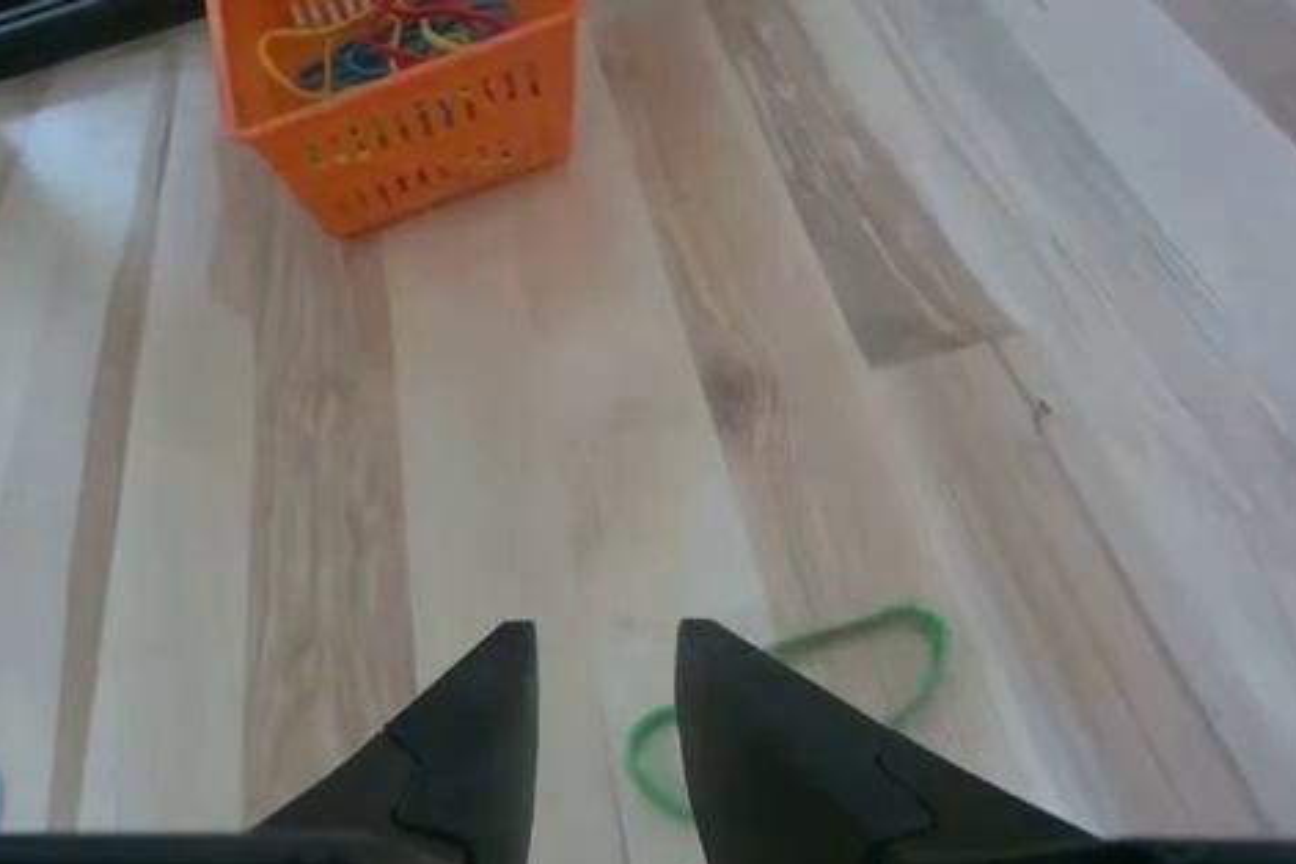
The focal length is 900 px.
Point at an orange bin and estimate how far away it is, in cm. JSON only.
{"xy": [383, 149], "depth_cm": 28.1}
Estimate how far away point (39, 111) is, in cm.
40.4
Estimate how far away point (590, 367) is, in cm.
26.0
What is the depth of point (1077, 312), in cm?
23.5
